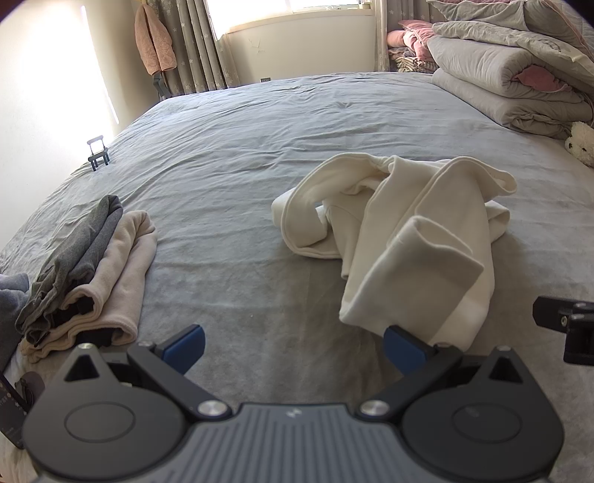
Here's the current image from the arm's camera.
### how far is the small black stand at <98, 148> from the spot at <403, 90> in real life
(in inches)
roughly 44.8 inches

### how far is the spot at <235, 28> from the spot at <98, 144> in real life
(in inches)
roughly 73.6 inches

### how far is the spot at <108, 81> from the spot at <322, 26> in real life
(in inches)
roughly 70.8 inches

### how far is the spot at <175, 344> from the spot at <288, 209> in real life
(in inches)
roughly 7.3 inches

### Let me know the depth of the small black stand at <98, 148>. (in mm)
Looks like 773 millimeters.

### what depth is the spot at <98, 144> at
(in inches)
I'd estimate 30.1 inches.

